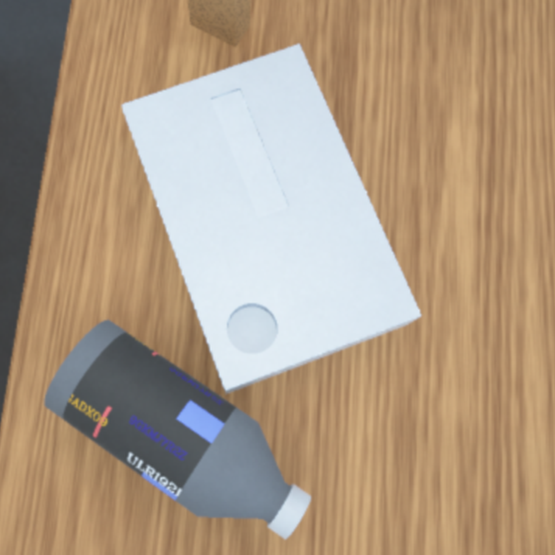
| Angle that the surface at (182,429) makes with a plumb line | 81° |
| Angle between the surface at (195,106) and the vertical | 90° |
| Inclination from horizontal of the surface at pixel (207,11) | 90° |
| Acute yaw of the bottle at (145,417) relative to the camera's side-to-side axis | 33° |
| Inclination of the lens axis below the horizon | 77° |
